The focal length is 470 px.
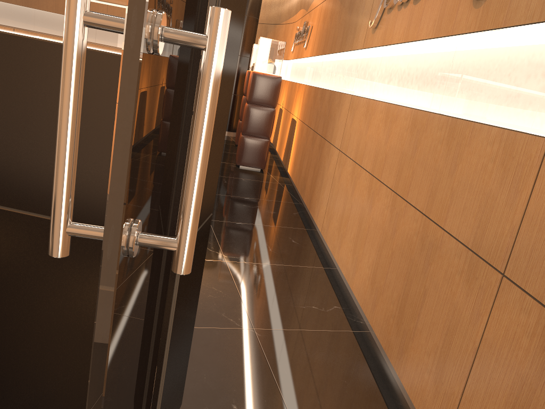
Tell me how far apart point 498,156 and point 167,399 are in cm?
158

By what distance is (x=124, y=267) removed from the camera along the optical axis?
0.56 m

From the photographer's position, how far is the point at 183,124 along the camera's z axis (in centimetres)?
107

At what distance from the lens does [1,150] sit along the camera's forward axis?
1415 millimetres

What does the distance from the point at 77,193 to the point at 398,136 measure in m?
2.14

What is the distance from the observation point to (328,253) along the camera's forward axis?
14.5 feet

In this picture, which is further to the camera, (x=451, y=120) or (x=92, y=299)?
(x=451, y=120)

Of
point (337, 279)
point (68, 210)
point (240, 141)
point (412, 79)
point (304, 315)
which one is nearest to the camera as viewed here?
point (68, 210)

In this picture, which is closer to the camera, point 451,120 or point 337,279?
point 451,120

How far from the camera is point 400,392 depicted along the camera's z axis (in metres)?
2.52

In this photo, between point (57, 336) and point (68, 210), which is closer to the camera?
point (68, 210)

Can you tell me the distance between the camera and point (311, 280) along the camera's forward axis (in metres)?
3.72

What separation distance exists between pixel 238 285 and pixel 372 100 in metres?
1.74

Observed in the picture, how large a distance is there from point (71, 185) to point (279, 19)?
1071 cm

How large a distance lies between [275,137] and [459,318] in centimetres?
809

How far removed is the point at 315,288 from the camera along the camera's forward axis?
360 cm

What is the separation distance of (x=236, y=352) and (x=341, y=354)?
24.8 inches

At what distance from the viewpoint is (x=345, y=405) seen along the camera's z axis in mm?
2331

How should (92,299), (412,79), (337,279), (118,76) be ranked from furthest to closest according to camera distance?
(337,279) > (412,79) > (92,299) > (118,76)

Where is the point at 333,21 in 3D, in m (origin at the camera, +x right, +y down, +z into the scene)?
(0.74, -2.20, 5.66)

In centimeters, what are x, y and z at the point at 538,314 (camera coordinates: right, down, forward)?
(87, 36, 154)

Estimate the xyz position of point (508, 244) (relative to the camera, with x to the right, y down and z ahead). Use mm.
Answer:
(875, 147, 1750)

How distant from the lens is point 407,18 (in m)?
3.19
